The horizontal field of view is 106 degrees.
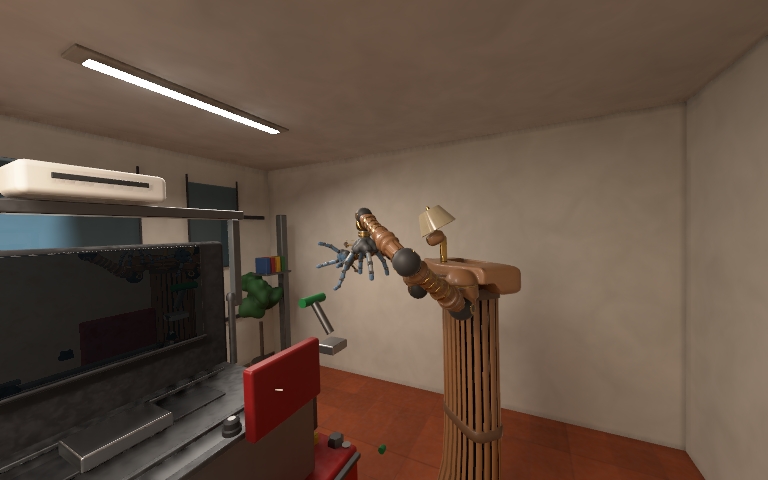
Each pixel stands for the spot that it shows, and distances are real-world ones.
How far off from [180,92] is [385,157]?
7.816ft

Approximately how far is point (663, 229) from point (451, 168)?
6.969 feet

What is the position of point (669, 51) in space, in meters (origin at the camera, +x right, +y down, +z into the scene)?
(1.814, -1.198, 1.849)

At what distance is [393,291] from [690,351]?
297.4cm

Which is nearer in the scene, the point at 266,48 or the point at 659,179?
the point at 266,48

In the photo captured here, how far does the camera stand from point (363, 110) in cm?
261.9

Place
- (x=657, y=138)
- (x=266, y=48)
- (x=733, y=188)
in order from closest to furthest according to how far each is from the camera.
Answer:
(x=266, y=48)
(x=733, y=188)
(x=657, y=138)

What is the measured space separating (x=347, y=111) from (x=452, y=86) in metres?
0.946

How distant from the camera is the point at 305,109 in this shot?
2.565m

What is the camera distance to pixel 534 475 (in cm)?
247.4

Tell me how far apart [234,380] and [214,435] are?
490mm

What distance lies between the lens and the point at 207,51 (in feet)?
5.658

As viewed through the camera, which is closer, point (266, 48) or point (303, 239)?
point (266, 48)

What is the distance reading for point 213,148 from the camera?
11.913ft

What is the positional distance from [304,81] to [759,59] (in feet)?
9.431

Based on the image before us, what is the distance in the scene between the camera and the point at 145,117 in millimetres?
2644

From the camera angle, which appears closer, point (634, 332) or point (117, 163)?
point (634, 332)

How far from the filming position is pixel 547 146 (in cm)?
310.9

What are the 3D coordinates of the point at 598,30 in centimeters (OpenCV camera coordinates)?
(120.3, -117.5, 163.2)

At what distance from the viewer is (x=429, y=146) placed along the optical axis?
3699 millimetres

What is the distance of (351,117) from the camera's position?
9.091ft

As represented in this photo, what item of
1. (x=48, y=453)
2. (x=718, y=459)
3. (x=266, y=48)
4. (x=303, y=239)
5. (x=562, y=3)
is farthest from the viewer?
(x=303, y=239)

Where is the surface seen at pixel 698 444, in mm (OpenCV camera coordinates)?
(2686, 1746, 2485)
